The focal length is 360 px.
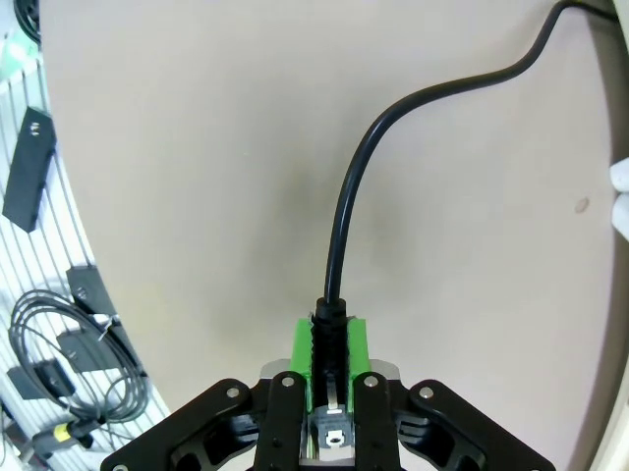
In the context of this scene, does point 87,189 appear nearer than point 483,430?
No

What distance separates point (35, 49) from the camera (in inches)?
11.17

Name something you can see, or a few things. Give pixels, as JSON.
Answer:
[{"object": "cable", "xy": [344, 206]}]

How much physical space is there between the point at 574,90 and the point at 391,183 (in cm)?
15.7

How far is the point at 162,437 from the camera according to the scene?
7.7cm

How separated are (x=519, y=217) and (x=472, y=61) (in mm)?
108

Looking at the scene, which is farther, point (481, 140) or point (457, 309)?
point (457, 309)

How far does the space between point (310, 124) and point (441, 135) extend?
8.0 centimetres

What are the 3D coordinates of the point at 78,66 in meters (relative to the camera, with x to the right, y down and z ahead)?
(-0.159, -0.119, 0.180)

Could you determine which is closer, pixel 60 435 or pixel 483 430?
pixel 483 430

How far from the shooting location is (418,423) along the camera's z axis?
0.294ft

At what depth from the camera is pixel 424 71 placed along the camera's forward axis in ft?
0.619

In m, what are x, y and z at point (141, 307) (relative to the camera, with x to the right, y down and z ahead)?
(-0.123, 0.045, 0.230)

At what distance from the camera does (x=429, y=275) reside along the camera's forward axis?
22.6cm

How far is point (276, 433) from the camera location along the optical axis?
79 mm

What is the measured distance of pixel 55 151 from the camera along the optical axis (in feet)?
1.090

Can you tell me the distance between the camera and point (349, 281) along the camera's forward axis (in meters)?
0.226

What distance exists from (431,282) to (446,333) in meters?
0.044
